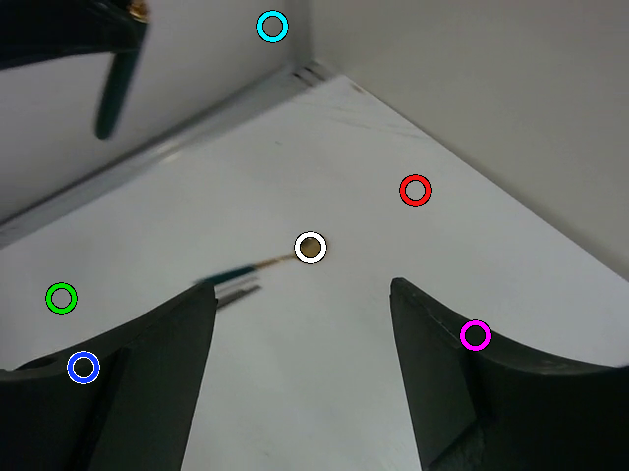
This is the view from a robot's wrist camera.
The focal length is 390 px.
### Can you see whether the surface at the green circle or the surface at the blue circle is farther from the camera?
the surface at the green circle

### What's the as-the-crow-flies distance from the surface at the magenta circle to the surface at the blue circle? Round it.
8 cm

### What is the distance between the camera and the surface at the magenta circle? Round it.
9 cm

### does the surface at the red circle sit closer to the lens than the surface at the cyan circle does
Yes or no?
yes

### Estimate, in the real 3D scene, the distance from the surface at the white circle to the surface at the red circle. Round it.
19 cm

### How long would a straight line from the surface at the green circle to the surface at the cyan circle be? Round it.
62 cm

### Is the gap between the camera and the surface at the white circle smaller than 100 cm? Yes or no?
yes

